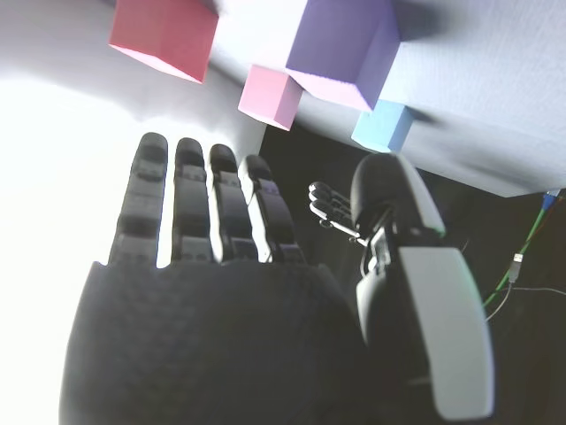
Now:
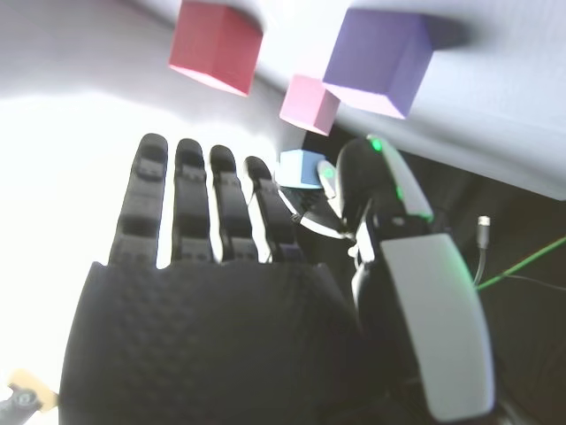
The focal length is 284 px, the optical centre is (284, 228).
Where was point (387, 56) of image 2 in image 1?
[355, 43]
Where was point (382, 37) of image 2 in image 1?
[349, 23]
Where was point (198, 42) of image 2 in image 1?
[144, 20]
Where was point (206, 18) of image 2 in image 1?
out of view
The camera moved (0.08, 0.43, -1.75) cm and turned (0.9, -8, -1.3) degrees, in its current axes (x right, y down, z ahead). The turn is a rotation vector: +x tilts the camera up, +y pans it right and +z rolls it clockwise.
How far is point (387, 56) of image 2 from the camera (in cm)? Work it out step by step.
Match in image 1: (355, 43)
Lens distortion: small
Corrected for the turn = (355, 43) rotated by (-0.9, 8, 1.3) degrees = (402, 43)
Disparity in x = 402 - 387 = 15 px
Pixels from centre = 402 - 284 = 118 px
Depth = (focal length · move right - pixels from centre · move ahead) / disparity = (284 · 0.08 - 118 · (-1.75)) / 15 = (22.72 - (-206.5)) / 15 = 229.22 / 15 = 15.3 cm
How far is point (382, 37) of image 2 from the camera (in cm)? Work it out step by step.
Match in image 1: (349, 23)
Lens distortion: too large to triangulate
Depth by eye ≈ 16.3 cm
